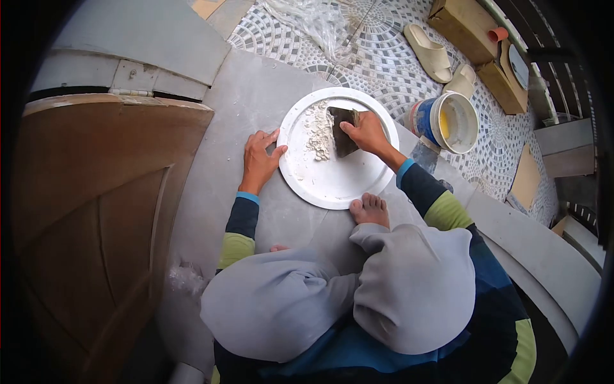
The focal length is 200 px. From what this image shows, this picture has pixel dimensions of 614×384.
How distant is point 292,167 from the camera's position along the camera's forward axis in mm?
466

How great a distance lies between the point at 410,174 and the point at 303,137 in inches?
9.94

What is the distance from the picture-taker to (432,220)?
0.30m

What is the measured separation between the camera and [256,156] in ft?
1.25

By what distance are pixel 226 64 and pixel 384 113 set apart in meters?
0.41

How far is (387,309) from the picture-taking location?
137 mm

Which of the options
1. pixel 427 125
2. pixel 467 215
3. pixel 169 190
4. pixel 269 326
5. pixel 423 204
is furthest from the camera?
pixel 427 125

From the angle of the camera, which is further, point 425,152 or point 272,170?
point 425,152

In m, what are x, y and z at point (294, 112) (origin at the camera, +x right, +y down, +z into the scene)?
(-0.036, -0.201, 0.411)

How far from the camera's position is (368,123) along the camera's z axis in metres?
0.35

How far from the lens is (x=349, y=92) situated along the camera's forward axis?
39.4cm

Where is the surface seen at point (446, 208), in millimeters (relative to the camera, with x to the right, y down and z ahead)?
(234, 12, 279)

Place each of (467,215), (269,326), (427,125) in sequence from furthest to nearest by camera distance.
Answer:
(427,125), (467,215), (269,326)

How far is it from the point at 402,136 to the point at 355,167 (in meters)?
0.16

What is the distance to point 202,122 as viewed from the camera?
0.38 metres

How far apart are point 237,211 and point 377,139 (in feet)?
1.03

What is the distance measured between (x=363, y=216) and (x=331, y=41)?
0.54 metres

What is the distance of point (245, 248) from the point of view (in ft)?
1.17

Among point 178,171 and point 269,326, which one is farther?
point 178,171

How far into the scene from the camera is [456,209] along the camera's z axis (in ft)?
0.89

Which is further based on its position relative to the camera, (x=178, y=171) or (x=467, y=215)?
(x=178, y=171)

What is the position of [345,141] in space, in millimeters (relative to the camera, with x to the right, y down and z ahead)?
(78, -133, 420)

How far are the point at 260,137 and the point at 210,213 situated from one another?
0.27 meters
